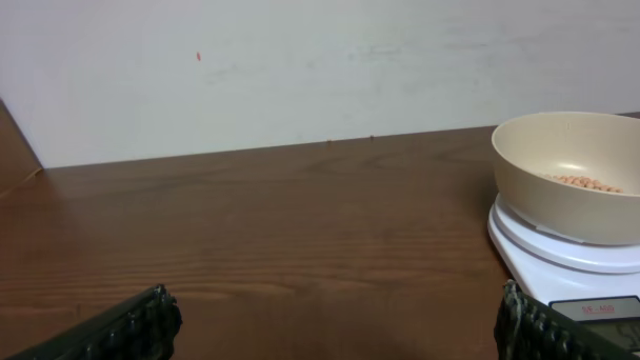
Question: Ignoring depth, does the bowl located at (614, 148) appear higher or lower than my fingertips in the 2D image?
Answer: higher

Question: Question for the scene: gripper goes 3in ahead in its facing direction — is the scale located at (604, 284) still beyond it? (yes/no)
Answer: yes

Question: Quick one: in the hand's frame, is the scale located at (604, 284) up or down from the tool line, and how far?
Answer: 4.3in down

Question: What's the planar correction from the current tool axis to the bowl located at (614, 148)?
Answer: 10.9in right, 1.6in down

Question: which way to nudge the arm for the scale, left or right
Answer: right

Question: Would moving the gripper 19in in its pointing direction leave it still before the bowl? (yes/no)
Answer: no

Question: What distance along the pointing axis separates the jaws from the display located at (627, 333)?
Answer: ~3.8in

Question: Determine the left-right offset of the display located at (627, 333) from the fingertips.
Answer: 7.9in right

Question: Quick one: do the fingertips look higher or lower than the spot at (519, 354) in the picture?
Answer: higher

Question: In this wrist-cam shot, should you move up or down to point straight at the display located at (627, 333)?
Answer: down

